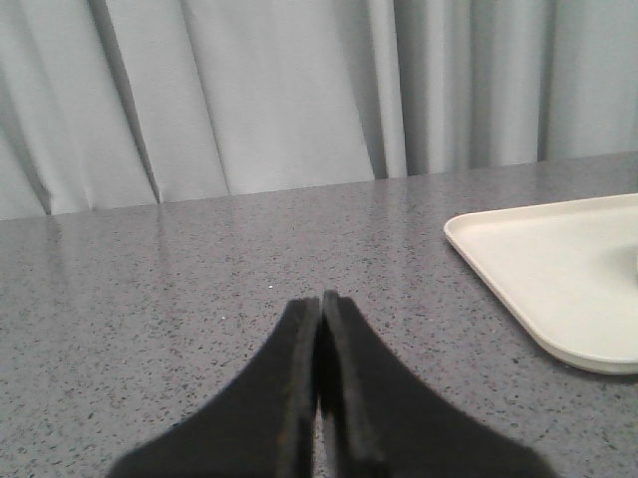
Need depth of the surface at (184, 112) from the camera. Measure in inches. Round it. It's roughly 23 in from the lens.
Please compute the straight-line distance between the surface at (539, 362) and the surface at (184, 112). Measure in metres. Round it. Around 0.48 m.
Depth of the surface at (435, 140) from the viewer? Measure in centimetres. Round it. It's about 64 cm away.
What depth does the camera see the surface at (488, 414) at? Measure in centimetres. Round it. Approximately 23 cm.
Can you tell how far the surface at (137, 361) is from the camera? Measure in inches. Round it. Estimated at 12 in.
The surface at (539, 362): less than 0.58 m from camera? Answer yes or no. Yes.
